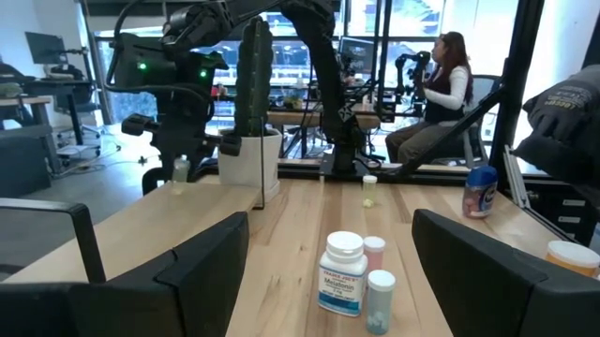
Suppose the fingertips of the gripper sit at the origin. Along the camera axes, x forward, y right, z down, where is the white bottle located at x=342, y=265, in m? (0.205, 0.031, 0.078)
